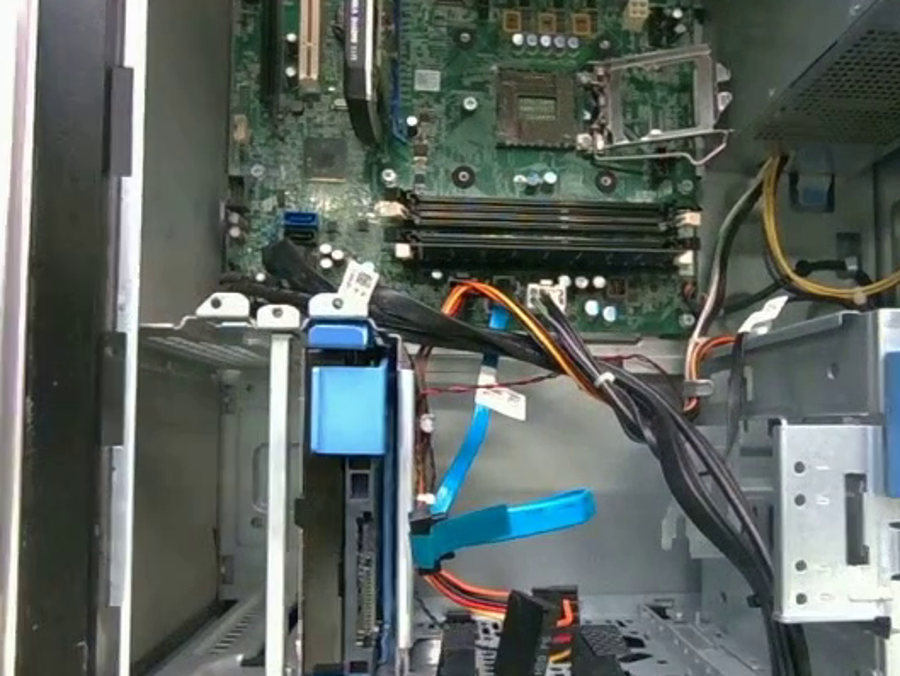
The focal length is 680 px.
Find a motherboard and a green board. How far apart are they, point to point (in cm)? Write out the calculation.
Motherboard: pixel (414, 120), depth ≈ 34.0 cm
Green board: pixel (456, 51), depth ≈ 35.4 cm
Difference in the image plane ≈ 4.7 cm
Depth difference = 35.4 - 34.0 = 1.4 cm
Distance = sqrt(difference in the image plane^2 + depth difference^2) = sqrt(4.7^2 + 1.4^2) = 4.9 cm
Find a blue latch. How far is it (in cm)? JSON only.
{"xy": [501, 523], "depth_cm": 23.5}
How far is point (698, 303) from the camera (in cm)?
35.2
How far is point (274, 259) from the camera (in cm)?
29.8
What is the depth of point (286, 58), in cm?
34.1
